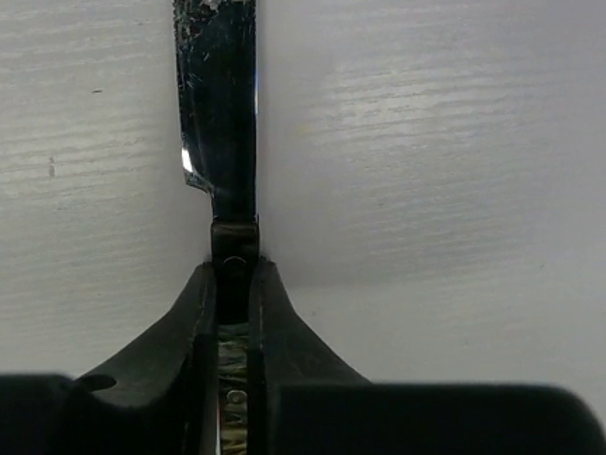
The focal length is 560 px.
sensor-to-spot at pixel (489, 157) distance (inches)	5.4
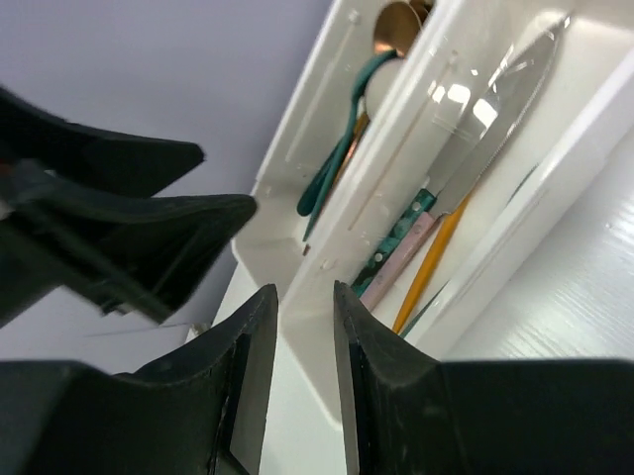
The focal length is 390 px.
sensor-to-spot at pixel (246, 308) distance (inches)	4.5
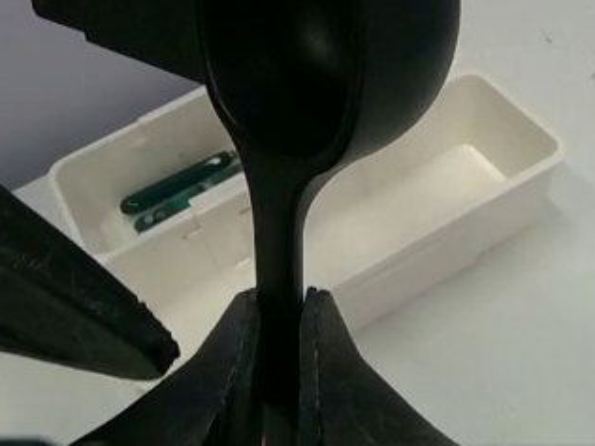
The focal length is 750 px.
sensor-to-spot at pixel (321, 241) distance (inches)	18.8
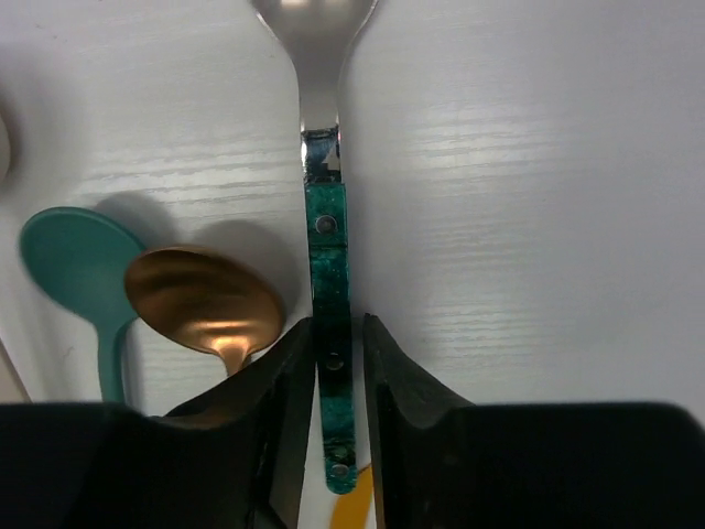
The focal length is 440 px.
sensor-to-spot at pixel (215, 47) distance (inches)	4.9
